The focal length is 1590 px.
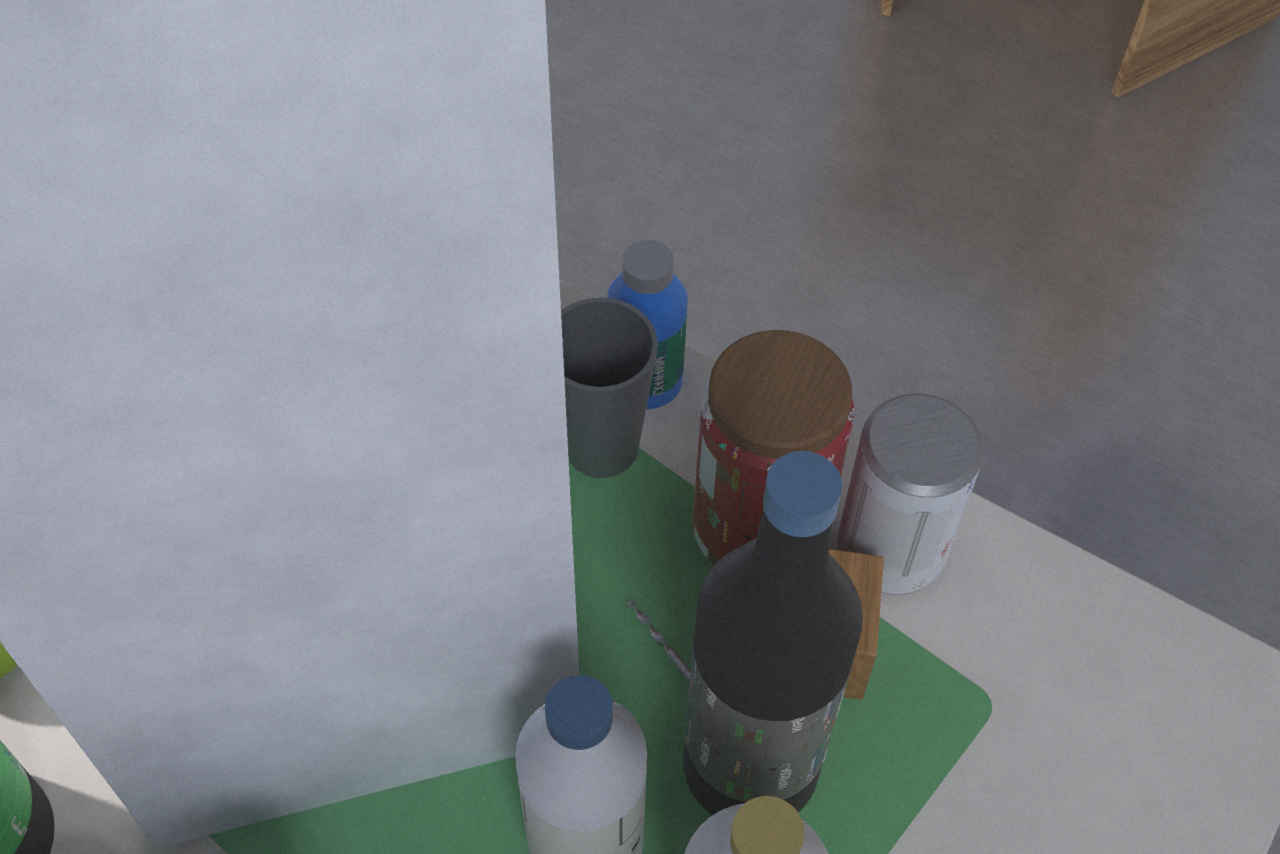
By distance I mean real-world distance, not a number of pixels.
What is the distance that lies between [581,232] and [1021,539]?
142.1 cm

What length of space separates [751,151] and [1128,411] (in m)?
0.68

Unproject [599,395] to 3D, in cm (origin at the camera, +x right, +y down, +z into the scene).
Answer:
(-2.3, -1.8, 88.8)

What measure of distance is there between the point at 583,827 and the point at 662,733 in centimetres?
15.4

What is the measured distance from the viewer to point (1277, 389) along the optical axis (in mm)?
2168

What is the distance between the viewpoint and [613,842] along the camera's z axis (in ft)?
2.54

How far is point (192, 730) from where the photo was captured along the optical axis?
74.8 centimetres

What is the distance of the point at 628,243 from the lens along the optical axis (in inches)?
90.33

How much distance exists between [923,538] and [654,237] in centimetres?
146.5

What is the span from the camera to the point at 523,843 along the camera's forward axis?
33.71 inches

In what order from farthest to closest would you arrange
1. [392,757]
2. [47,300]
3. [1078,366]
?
[1078,366] → [392,757] → [47,300]

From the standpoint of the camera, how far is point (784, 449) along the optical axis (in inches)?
32.24

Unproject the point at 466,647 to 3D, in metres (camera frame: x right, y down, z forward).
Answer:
(-0.082, 0.105, 0.755)

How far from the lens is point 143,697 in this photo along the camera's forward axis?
70.8 centimetres

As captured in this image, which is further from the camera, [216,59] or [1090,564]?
[1090,564]

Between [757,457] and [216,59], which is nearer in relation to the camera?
[216,59]

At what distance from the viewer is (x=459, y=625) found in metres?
0.73
